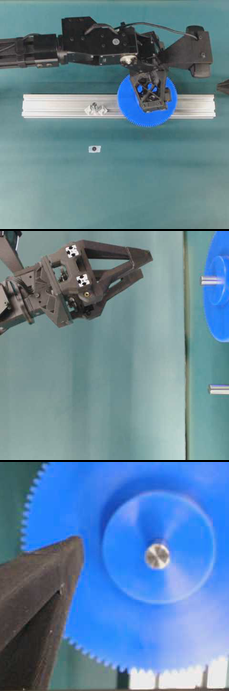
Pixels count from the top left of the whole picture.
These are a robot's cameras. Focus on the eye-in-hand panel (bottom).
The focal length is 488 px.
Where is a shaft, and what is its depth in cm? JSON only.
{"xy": [156, 556], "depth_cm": 23.8}
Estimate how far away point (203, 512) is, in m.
0.243
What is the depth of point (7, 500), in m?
0.312
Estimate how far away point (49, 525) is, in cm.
24.4
